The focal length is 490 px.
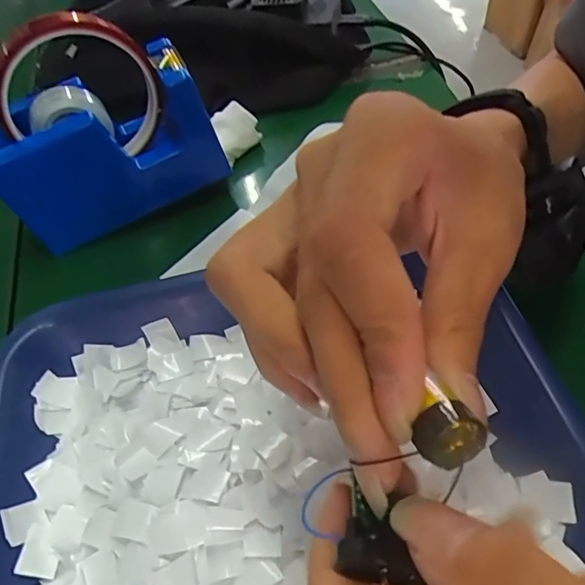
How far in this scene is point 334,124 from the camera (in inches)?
14.18

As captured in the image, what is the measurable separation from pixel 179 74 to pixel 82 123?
0.060 meters

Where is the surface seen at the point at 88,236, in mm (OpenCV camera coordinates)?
(-133, -36, 326)

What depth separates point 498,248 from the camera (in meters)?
0.147

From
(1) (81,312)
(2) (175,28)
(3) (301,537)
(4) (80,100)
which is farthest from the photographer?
(2) (175,28)

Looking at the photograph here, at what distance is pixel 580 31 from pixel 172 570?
0.363m

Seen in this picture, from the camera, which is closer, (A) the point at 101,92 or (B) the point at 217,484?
(B) the point at 217,484

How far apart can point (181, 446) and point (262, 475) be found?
0.043 meters

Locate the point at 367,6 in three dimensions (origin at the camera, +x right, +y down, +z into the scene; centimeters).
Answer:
(10.2, -38.8, 69.3)

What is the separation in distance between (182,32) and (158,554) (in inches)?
13.89

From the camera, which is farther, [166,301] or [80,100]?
[80,100]

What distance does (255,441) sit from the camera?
22.0 cm

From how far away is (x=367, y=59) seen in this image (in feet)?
1.453

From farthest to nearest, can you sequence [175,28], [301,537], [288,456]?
[175,28] → [288,456] → [301,537]

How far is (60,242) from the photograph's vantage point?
321 millimetres

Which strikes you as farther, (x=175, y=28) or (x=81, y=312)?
(x=175, y=28)

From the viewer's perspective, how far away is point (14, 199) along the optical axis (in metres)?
0.289

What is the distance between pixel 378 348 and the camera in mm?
113

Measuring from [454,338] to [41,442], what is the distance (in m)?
0.196

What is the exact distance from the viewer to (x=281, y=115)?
417 millimetres

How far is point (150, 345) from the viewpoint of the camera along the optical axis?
264 millimetres

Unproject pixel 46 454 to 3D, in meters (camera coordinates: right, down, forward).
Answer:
(-0.114, 0.075, 0.227)

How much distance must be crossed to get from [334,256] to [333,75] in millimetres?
359
